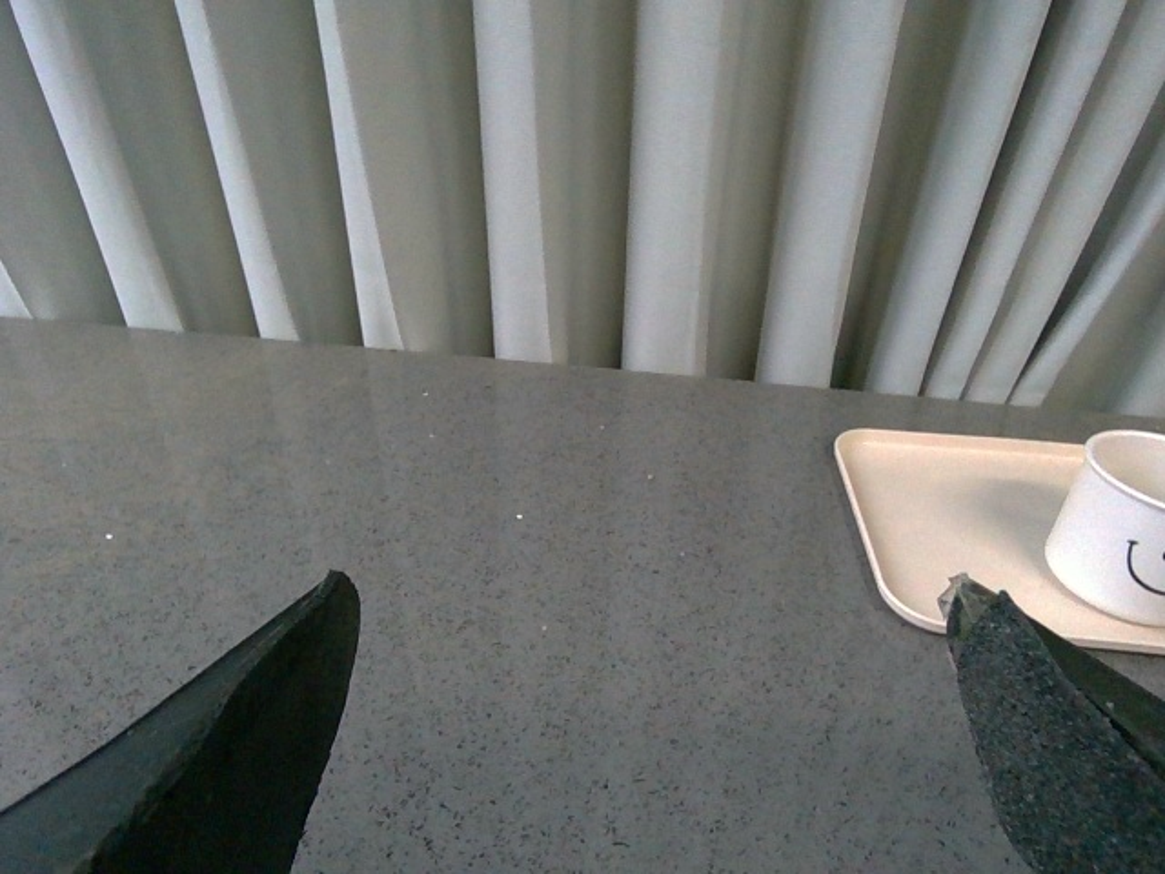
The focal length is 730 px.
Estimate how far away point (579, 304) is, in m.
0.703
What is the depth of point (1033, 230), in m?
0.576
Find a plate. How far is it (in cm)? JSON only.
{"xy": [938, 512], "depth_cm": 51.8}
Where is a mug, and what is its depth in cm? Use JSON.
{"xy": [1114, 521], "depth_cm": 39.7}
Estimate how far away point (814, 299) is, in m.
0.643
